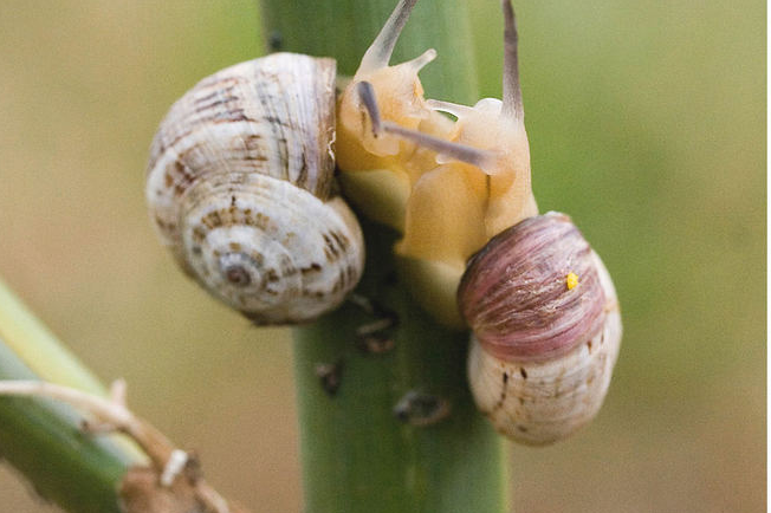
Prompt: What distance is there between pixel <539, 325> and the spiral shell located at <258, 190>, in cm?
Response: Roughly 1.8cm.

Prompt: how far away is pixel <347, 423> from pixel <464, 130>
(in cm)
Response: Around 1.8cm.

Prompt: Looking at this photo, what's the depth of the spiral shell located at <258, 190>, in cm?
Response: The depth is 7.7cm.

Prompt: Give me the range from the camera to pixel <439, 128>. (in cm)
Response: The depth is 7.7cm.

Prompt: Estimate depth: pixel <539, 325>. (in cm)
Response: About 7.5cm.

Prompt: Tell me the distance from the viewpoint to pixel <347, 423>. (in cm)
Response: It's about 7.4cm away.

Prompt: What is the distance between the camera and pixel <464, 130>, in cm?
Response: Looks like 7.5cm.

